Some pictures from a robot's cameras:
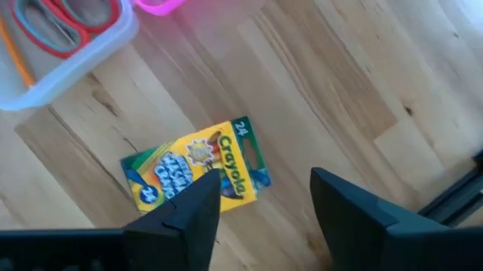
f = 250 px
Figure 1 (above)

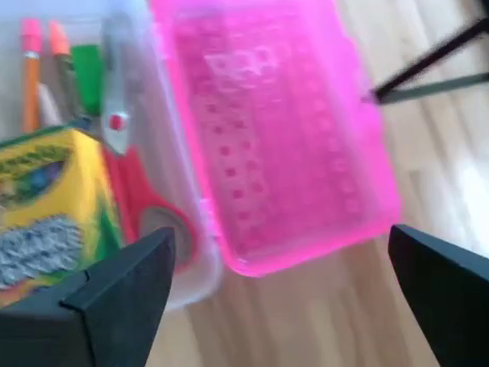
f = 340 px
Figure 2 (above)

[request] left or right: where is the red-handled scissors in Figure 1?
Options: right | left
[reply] left
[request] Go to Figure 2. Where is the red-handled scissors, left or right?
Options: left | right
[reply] left
